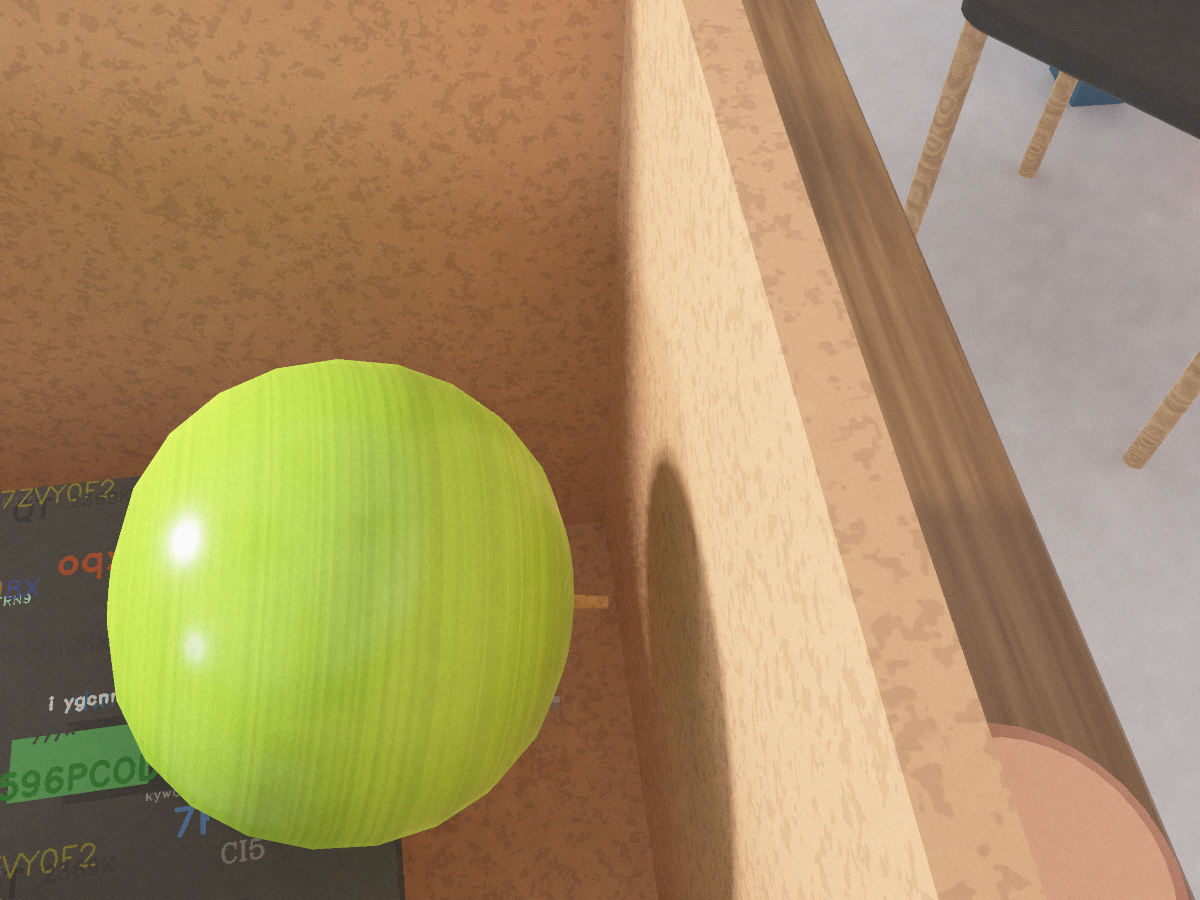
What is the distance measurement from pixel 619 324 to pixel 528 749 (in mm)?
129

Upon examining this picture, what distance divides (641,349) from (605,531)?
137mm

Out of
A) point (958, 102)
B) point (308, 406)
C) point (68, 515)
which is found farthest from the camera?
point (958, 102)

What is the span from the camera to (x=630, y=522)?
0.273 m

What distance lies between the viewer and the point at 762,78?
13.9 centimetres

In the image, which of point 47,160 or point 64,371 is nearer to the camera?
point 47,160

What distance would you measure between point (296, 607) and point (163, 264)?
12.4cm

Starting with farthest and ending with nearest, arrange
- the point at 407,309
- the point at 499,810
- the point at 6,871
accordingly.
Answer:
the point at 499,810 > the point at 407,309 > the point at 6,871

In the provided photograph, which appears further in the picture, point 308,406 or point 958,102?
point 958,102

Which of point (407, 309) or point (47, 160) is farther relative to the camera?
point (407, 309)

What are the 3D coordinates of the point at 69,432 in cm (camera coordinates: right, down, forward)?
(-14.0, -0.5, 28.4)

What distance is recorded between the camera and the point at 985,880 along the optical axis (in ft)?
0.269

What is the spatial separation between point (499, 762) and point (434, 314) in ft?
0.415

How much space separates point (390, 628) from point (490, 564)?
0.018 meters

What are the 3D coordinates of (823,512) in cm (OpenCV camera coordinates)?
(2.1, 0.6, 10.2)

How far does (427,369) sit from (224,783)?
0.142 metres

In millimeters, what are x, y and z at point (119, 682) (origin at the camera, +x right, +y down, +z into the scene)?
(-73, 35, 164)

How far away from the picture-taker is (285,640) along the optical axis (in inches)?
5.87

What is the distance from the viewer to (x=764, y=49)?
51.0 centimetres

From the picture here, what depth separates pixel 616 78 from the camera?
21.5 centimetres

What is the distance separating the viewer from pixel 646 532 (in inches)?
9.52

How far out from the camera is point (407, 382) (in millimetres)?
176

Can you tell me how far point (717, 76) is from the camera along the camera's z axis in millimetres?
139
